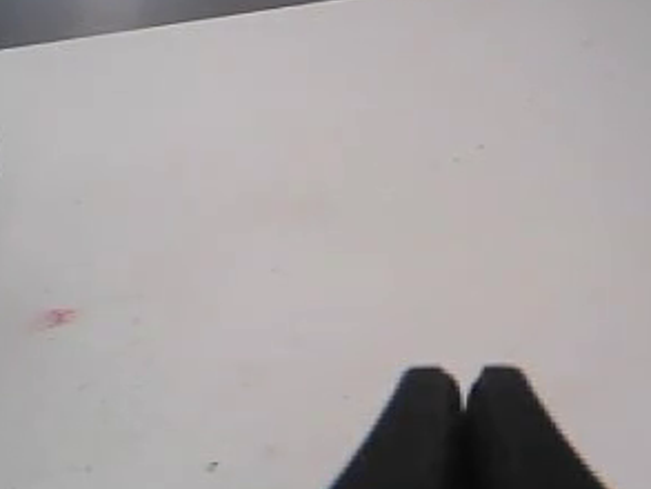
<question>depth from camera for the spot at column 574, row 25
[A] 1020 millimeters [B] 611 millimeters [C] 1700 millimeters</question>
<answer>B</answer>
<question>What's the distance from my viewpoint to the spot at column 116, row 41?
[A] 159 millimeters [B] 74 millimeters [C] 730 millimeters [D] 341 millimeters</question>
<answer>C</answer>
<question>From the camera's point of view, is the spot at column 252, row 181 more than 1000 millimeters away?
[A] No [B] Yes</question>
<answer>A</answer>
<question>How far does the spot at column 483, row 141 lie from the point of view of this shot?
[A] 1027 millimeters [B] 273 millimeters [C] 530 millimeters [D] 141 millimeters</question>
<answer>C</answer>
<question>Along the viewing direction, how far away is the spot at column 574, row 327?
[A] 404 millimeters [B] 1313 millimeters [C] 729 millimeters [D] 2368 millimeters</question>
<answer>A</answer>
<question>Who is nearer to the camera, the spot at column 609, row 458 or the spot at column 152, row 294?
[A] the spot at column 609, row 458 [B] the spot at column 152, row 294</question>
<answer>A</answer>
<question>Please estimate how far the spot at column 483, row 141 lies from the spot at column 574, row 327.
[A] 151 millimeters [B] 266 millimeters</question>
<answer>A</answer>
